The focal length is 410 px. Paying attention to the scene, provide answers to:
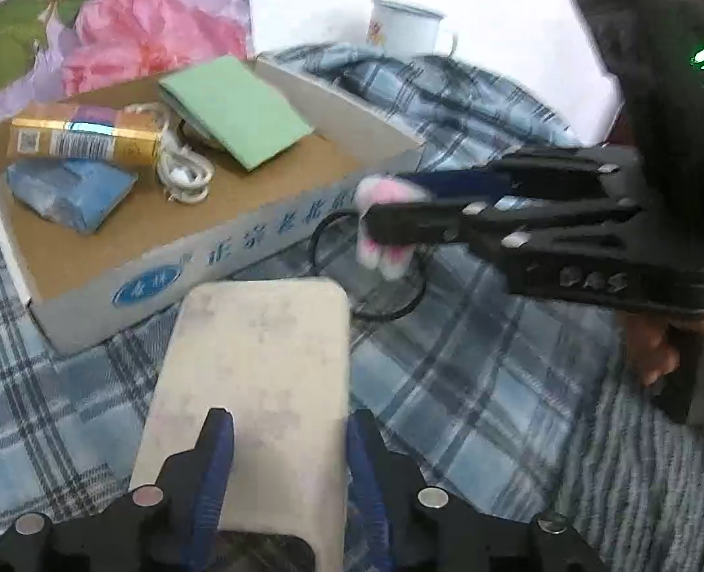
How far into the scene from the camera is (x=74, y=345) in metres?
0.133

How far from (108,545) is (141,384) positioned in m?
0.100

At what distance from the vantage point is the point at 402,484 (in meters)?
0.081

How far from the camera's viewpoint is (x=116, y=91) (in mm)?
234

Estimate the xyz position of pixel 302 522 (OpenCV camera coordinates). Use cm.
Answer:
(-1.1, 6.3, 9.5)

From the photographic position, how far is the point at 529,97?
18.49 inches

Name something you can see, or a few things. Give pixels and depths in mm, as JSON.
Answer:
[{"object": "soft beige phone case", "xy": [257, 398], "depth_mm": 117}]

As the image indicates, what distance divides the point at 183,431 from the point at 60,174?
0.159 m

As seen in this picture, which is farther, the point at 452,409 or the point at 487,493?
the point at 452,409

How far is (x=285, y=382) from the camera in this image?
12.2 centimetres

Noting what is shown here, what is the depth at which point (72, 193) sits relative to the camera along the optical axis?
168mm

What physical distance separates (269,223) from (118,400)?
10.0cm

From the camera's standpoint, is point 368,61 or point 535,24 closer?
point 368,61

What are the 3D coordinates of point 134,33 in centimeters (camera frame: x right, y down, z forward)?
(-17.6, -22.6, 26.3)

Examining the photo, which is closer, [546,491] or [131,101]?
[546,491]

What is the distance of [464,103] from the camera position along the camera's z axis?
367mm

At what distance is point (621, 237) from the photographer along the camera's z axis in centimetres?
10.8

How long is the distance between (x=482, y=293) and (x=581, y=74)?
1.755 metres
